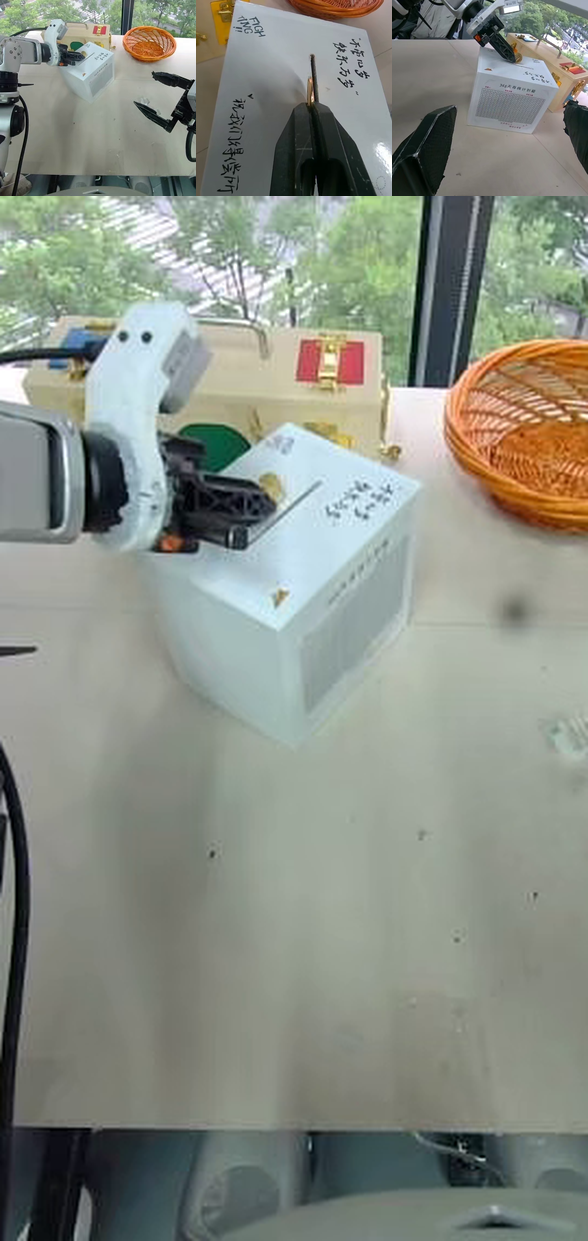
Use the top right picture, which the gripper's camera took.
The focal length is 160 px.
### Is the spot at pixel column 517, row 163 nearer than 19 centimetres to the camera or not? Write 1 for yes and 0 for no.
0

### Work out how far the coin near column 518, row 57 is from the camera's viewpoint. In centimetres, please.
The coin near column 518, row 57 has a depth from the camera of 35.7 centimetres.

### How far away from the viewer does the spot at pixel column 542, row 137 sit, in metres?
Looking through the camera, the spot at pixel column 542, row 137 is about 0.395 metres away.

